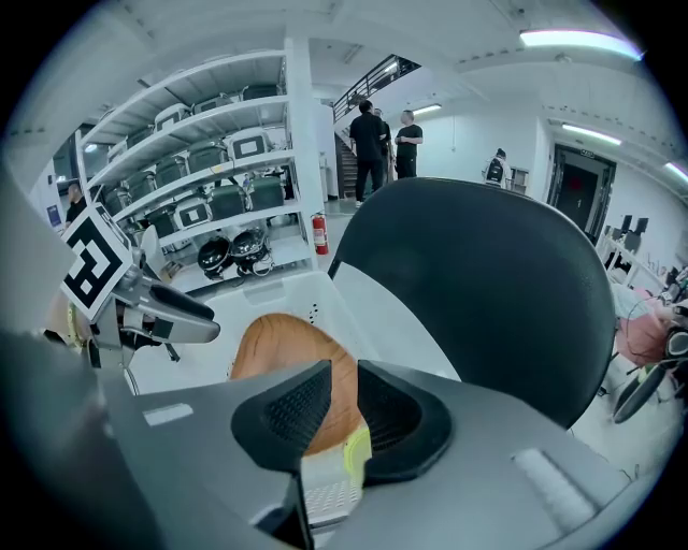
whats closer to the camera the spot at column 453, row 232 or the bowl located at column 285, row 344
Answer:
the spot at column 453, row 232
Going by depth from the camera, is the spot at column 260, row 298 the nearer one relative to the spot at column 217, row 326?
Answer:
no
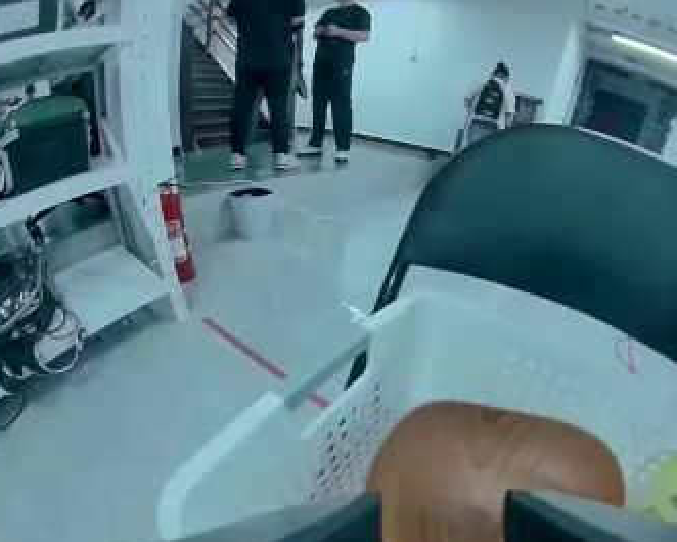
whats closer to the camera the spot at column 520, row 410 or the staircase located at column 207, row 97
Answer:
the spot at column 520, row 410
Going by depth from the camera, is the spot at column 657, row 430 the nearer one relative to the spot at column 536, row 86?
Answer:
yes
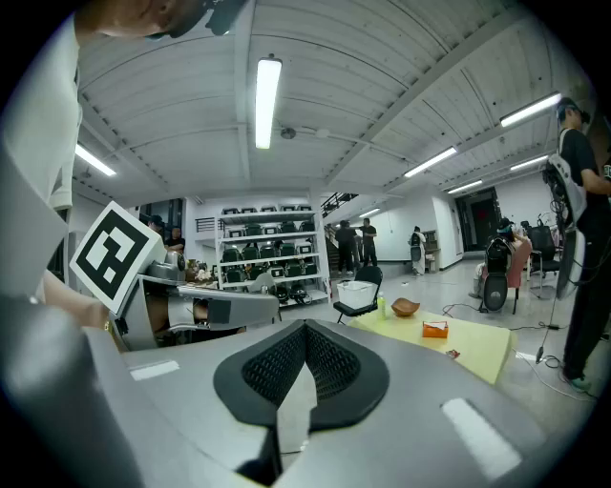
whats closer to the camera the spot at column 344, row 164 or the spot at column 315, row 279
Answer:
the spot at column 344, row 164
Going by depth from the camera, is the bowl located at column 405, row 306 the nearer one relative to the spot at column 300, row 134?
Answer:
yes
